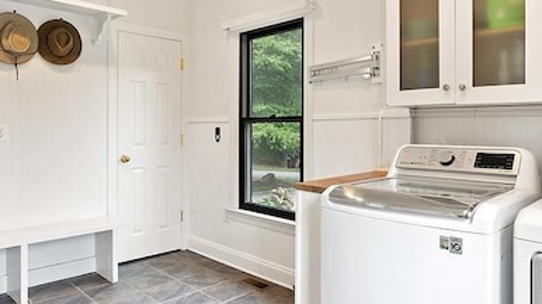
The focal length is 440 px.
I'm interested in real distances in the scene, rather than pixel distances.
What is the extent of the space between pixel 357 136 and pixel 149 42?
7.29ft

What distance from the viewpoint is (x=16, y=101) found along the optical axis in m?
3.34

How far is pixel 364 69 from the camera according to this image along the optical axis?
8.72ft

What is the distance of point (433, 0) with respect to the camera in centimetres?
200

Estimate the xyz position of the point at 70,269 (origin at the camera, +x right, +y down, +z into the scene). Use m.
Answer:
(-1.59, 0.95, 3.64)

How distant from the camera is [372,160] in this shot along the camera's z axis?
267 cm

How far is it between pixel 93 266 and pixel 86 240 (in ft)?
0.78

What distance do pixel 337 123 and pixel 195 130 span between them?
174 centimetres

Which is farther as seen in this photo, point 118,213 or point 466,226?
point 118,213

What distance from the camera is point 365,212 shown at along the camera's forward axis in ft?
5.20

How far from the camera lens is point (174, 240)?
4.25m

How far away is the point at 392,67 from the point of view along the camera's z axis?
217 centimetres

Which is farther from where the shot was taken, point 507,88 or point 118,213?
point 118,213

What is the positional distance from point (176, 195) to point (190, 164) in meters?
0.32

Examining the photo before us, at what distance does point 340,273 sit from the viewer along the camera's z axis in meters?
1.68

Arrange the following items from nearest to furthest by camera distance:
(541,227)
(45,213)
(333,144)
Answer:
(541,227) < (333,144) < (45,213)

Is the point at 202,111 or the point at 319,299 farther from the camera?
the point at 202,111

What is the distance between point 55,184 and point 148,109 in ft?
3.20

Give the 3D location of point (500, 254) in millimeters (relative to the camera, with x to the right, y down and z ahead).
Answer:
(708, 316, 1308)

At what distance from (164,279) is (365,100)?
2126 mm

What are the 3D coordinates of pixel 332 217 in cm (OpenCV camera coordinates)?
(24, 26, 171)

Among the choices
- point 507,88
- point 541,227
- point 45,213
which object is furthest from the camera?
point 45,213

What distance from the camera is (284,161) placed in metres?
3.48
